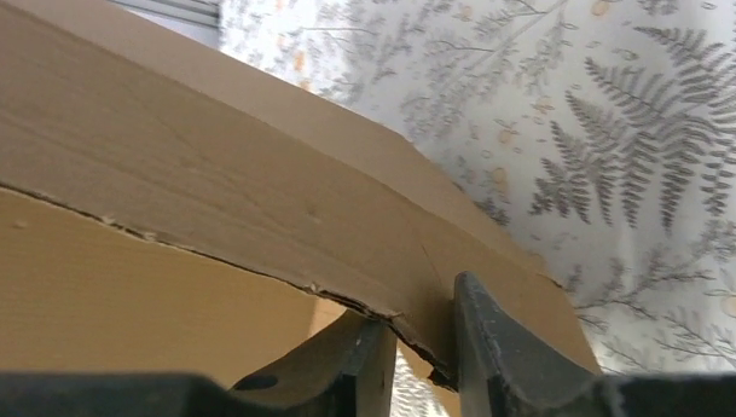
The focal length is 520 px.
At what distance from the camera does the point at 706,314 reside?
0.21 meters

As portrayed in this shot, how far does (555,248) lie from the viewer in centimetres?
27.5

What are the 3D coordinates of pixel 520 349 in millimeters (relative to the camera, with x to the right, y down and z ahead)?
(26, 24, 85)

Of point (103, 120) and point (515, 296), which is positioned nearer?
point (103, 120)

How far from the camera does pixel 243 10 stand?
2.431 feet

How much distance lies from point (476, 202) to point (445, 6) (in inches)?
5.68

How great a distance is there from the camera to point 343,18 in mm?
494

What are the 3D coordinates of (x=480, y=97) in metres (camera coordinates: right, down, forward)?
(0.073, -0.071, 0.331)

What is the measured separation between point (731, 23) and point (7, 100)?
0.811 feet

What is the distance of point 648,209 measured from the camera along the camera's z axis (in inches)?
9.09

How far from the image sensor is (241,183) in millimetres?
125

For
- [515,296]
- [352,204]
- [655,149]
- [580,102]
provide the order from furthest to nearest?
1. [580,102]
2. [655,149]
3. [515,296]
4. [352,204]

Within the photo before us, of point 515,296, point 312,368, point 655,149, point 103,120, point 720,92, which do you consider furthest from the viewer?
point 655,149

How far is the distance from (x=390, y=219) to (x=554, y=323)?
7.9cm

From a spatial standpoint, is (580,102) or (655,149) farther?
(580,102)

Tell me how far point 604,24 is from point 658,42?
33 millimetres

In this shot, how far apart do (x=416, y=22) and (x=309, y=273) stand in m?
0.32

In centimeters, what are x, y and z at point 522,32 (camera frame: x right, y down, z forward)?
(9.2, -10.5, 30.4)

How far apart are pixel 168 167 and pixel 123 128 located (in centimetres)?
1.2

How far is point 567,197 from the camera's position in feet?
0.89

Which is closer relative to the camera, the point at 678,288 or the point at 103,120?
the point at 103,120

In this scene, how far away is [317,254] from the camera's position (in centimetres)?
12.4

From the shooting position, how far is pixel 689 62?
0.714 ft
